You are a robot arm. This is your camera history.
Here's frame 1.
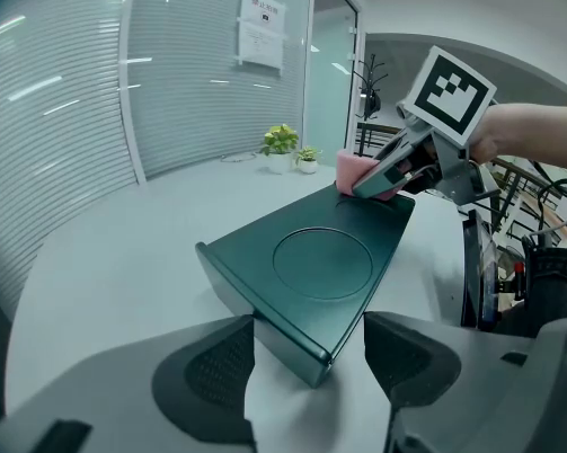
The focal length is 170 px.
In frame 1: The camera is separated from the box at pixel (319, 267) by 12.3 centimeters.
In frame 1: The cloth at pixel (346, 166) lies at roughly 20.5 centimeters from the camera.
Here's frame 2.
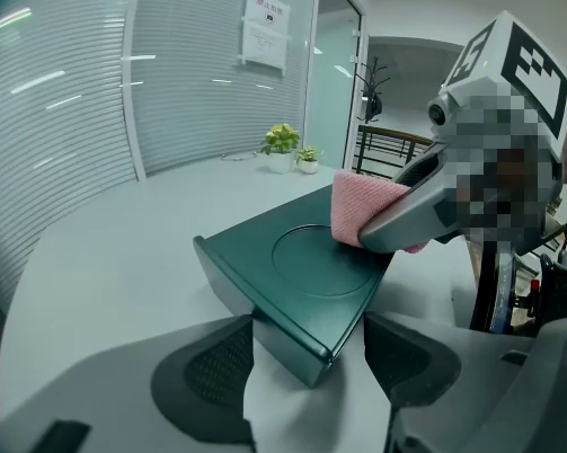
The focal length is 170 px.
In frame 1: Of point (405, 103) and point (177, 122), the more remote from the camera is point (177, 122).
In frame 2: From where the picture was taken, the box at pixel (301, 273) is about 11.4 centimeters away.
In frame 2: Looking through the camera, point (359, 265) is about 11.8 centimeters away.
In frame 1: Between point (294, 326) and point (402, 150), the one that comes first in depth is point (294, 326).
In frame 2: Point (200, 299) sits 17.2 centimeters from the camera.
